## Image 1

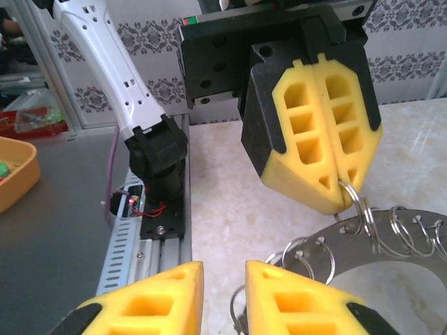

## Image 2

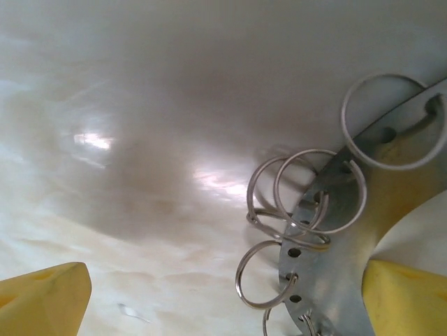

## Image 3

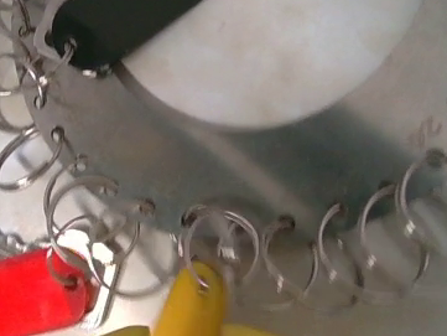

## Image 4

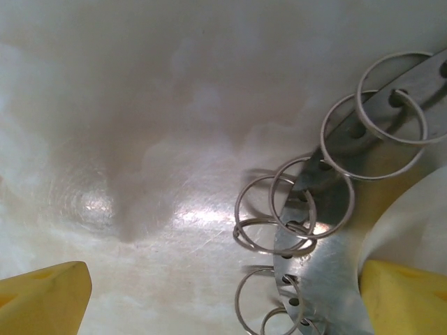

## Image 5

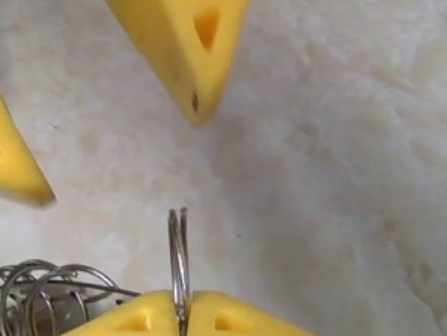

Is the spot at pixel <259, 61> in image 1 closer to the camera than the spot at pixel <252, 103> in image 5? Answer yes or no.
Yes.

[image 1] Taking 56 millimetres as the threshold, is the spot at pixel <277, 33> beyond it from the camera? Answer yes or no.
Yes.

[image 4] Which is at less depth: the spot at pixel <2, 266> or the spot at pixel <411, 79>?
spot at pixel <411, 79>

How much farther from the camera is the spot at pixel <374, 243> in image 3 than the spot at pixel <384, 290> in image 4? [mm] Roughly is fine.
30

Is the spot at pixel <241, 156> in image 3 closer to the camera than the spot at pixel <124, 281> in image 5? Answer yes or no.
Yes.

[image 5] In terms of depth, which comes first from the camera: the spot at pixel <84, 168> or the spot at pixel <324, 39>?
spot at pixel <84, 168>

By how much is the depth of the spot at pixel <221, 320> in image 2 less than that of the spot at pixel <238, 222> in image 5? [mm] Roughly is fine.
287

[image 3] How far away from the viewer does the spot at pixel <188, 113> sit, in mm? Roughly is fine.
126

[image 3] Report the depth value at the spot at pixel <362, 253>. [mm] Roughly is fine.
111

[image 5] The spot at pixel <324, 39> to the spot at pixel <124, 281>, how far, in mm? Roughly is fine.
287

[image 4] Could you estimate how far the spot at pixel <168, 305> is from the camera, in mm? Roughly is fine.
114

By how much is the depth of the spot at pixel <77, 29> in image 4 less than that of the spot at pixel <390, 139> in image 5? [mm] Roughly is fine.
390

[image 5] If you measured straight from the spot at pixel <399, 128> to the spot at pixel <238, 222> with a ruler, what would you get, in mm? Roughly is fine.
157

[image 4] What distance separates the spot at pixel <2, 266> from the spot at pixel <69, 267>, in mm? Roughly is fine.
60

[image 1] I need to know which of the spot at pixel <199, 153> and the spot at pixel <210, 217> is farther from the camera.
spot at pixel <199, 153>

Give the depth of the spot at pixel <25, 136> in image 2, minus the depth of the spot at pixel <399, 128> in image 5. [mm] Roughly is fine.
-382

